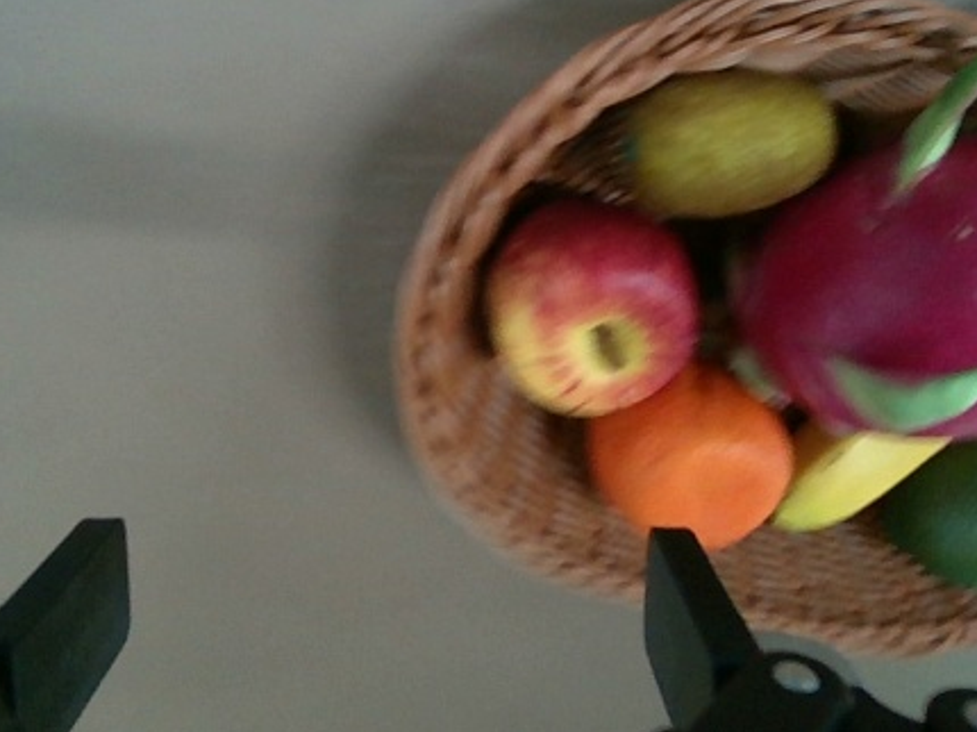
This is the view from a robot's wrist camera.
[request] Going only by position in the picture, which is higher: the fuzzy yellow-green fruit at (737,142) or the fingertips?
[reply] the fuzzy yellow-green fruit at (737,142)
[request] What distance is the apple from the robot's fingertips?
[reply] roughly 5.4 inches
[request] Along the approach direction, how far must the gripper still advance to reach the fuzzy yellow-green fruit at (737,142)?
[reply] roughly 4.2 inches
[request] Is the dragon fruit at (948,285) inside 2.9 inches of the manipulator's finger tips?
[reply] no
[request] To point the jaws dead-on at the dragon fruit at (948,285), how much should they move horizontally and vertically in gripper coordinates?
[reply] 6.0 inches to the right; 1.7 inches up
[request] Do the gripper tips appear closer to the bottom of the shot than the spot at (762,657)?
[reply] no
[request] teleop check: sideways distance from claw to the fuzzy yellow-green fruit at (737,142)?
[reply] 3.9 inches to the right
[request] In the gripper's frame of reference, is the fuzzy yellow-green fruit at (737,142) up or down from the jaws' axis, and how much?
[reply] 3.3 inches up
